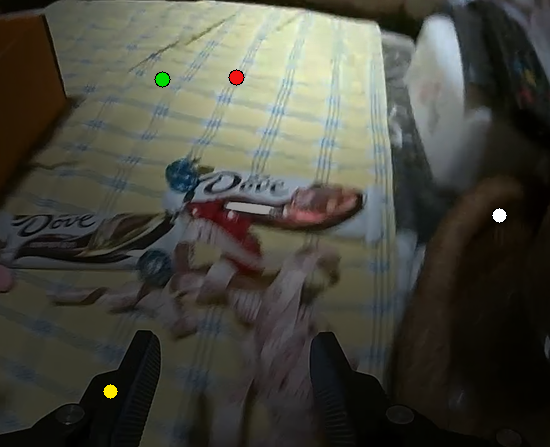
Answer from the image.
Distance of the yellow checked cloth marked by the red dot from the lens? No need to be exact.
36 cm
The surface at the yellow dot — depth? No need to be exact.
8 cm
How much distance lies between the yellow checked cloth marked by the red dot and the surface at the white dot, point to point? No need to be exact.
27 cm
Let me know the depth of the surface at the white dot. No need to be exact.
21 cm
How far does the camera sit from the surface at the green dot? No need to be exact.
34 cm
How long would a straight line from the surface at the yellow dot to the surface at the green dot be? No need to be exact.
33 cm
